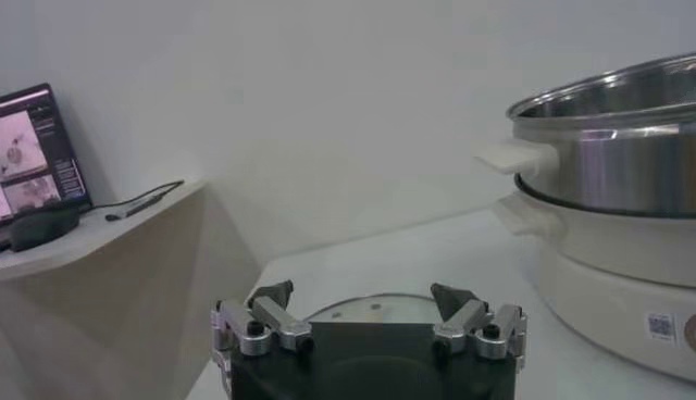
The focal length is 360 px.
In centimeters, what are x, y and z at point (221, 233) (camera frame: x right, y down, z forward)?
(-26.6, 5.7, 75.1)

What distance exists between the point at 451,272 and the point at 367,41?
0.421 meters

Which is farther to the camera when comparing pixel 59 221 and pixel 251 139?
pixel 251 139

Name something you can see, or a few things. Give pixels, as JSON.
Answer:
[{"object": "glass lid", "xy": [359, 310]}]

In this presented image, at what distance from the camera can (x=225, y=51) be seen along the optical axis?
2.160 ft

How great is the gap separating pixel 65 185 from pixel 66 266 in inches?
8.26

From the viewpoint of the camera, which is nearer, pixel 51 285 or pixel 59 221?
pixel 59 221

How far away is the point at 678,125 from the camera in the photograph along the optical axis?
0.721 feet

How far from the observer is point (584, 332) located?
323 mm

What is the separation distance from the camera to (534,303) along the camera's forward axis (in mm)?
401

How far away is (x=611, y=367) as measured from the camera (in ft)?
1.005

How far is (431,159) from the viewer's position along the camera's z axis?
2.222 ft

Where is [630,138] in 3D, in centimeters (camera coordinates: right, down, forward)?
(18.7, -4.5, 23.6)

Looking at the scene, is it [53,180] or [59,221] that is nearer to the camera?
[59,221]

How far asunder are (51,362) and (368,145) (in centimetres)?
93.8

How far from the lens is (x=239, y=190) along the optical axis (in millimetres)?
724

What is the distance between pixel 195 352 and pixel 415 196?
623 millimetres

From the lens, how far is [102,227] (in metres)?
0.486
